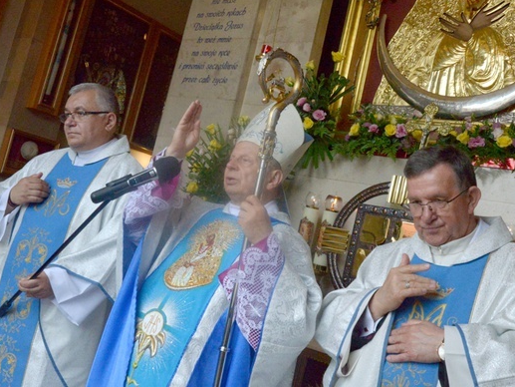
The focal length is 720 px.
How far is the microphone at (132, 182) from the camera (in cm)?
271.5
